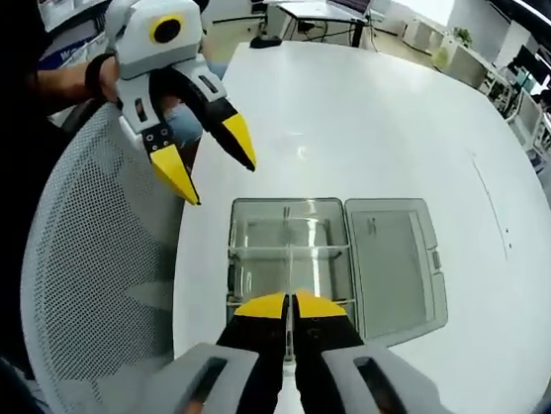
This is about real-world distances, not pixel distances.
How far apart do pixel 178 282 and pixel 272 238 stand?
0.128m

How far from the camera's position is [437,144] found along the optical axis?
327 millimetres

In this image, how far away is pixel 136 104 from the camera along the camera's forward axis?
0.123m

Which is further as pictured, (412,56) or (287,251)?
(412,56)

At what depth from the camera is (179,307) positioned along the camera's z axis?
0.208 m

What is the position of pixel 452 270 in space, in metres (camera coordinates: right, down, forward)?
(0.257, 0.096, 0.214)

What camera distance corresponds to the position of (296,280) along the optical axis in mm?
223

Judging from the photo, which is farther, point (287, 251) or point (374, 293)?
point (287, 251)

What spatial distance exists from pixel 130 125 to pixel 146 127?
0.048 ft

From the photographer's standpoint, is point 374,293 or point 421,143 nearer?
point 374,293

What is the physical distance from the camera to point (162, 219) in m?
0.258

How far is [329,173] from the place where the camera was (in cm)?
28.9

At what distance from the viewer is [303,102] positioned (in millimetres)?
366

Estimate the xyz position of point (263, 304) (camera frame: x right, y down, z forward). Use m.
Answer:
(-0.006, 0.048, 0.095)

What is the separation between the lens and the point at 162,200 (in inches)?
10.25

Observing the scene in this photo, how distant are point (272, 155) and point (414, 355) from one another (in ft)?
1.137

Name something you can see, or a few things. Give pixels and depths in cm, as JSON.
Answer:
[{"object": "plain white round table", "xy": [365, 128], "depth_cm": 33.5}, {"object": "open lid", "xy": [391, 266], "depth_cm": 19.5}]
